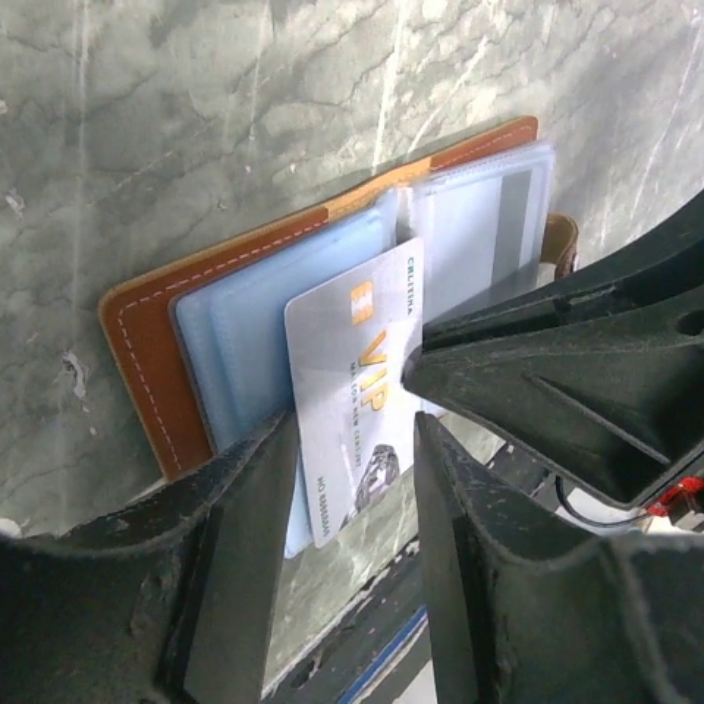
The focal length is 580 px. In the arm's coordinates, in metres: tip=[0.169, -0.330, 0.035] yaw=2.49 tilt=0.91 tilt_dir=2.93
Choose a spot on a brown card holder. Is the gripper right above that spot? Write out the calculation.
Brown card holder: pixel (135, 316)
Going straight down, the gripper lands at: (331, 401)
Error right in the image ~ -0.046 m
Error up in the image ~ 0.042 m
Image right, in the arm's axes = (cos(yaw), sin(yaw)) = (cos(2.49), sin(2.49)) = (-0.795, 0.606)
Image up, in the arm's axes = (-sin(yaw), cos(yaw)) = (-0.606, -0.795)
Move = error right * image right + error up * image up = -0.046 * (-0.795, 0.606) + 0.042 * (-0.606, -0.795) = (0.011, -0.061) m
New position = tip + move = (0.169, -0.330) + (0.011, -0.061) = (0.180, -0.391) m
Distance to move = sqrt(0.011**2 + (-0.061)**2) = 0.062 m
Lined up (within 0.02 m)? 0.062 >= 0.02, so no
